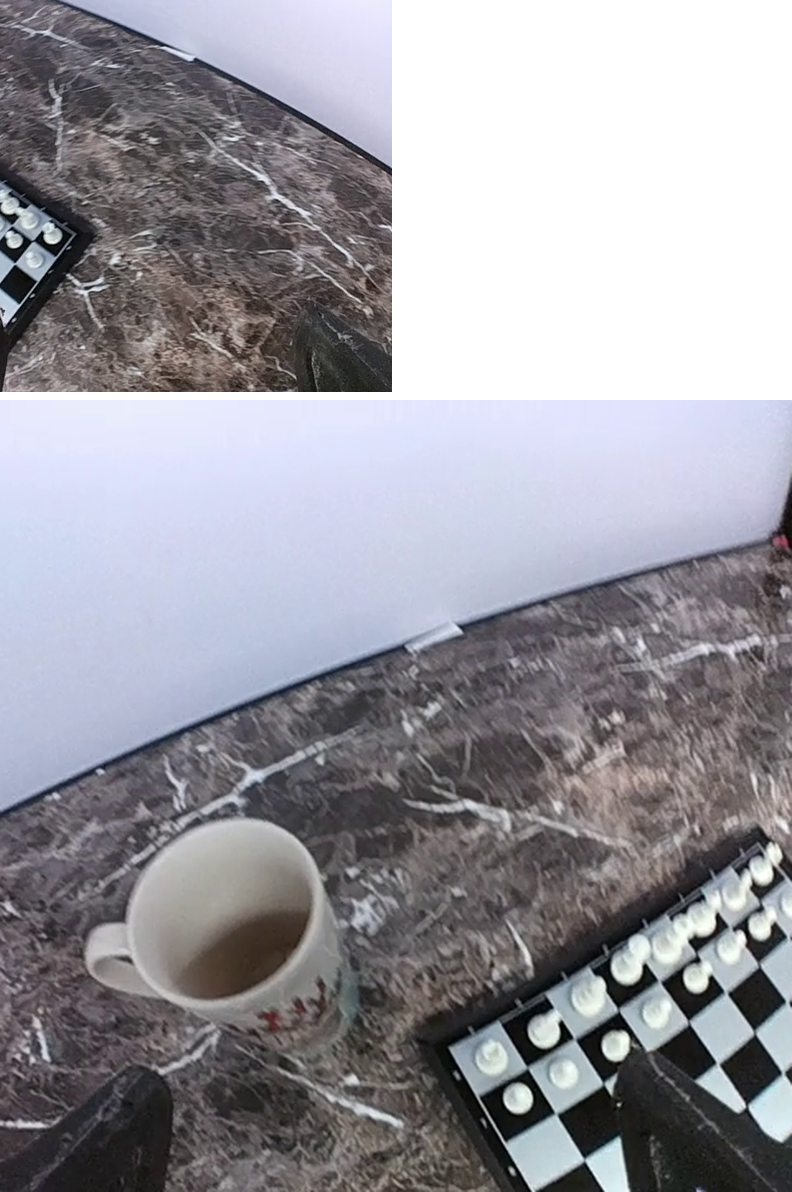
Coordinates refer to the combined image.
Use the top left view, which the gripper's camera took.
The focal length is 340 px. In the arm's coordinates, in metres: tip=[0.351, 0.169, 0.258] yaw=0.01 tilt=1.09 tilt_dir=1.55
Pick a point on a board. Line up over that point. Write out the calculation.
Board: pixel (53, 266)
Going straight down, the gripper lands at: (134, 359)
Gap right in the image ≈ -0.084 m
Gap up in the image ≈ 0.090 m
Image right, in the arm's axes = (cos(yaw), sin(yaw)) = (cos(0.01), sin(0.01)) = (1.000, 0.010)
Image up, in the arm's axes = (-sin(yaw), cos(yaw)) = (-0.010, 1.000)
Move = gap right × image right + gap up × image up = -0.084 × (1.000, 0.010) + 0.090 × (-0.010, 1.000) = (-0.085, 0.089) m
New position = tip + move = (0.351, 0.169) + (-0.085, 0.089) = (0.266, 0.258) m
Distance to move = √((-0.085)² + 0.089²) = 0.123 m
Lined up to begin with (within 0.02 m)? 0.123 ≥ 0.02, so no
